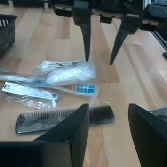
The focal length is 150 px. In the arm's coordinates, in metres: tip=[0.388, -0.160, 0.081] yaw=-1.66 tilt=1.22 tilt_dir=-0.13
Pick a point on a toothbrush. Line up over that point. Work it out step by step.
Toothbrush: at (47, 84)
Spot straight below the gripper: (98, 164)
Offset right in the image ~ -0.077 m
Offset up in the image ~ 0.100 m
Image right, in the arm's axes = (cos(yaw), sin(yaw)) = (cos(-1.66), sin(-1.66)) = (-0.089, -0.996)
Image up, in the arm's axes = (-sin(yaw), cos(yaw)) = (0.996, -0.089)
Move = offset right * image right + offset up * image up = -0.077 * (-0.089, -0.996) + 0.100 * (0.996, -0.089) = (0.106, 0.068) m
Goal = tip + move = (0.388, -0.160) + (0.106, 0.068) = (0.494, -0.092) m
Length of the move = sqrt(0.106**2 + 0.068**2) = 0.126 m
Lined up already (within 0.02 m)? 0.126 >= 0.02, so no
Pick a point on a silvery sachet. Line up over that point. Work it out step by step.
Silvery sachet: at (29, 92)
Spot straight below the gripper: (98, 164)
Offset right in the image ~ -0.104 m
Offset up in the image ~ 0.093 m
Image right, in the arm's axes = (cos(yaw), sin(yaw)) = (cos(-1.66), sin(-1.66)) = (-0.089, -0.996)
Image up, in the arm's axes = (-sin(yaw), cos(yaw)) = (0.996, -0.089)
Move = offset right * image right + offset up * image up = -0.104 * (-0.089, -0.996) + 0.093 * (0.996, -0.089) = (0.102, 0.095) m
Goal = tip + move = (0.388, -0.160) + (0.102, 0.095) = (0.490, -0.065) m
Length of the move = sqrt(0.102**2 + 0.095**2) = 0.139 m
Lined up already (within 0.02 m)? 0.139 >= 0.02, so no
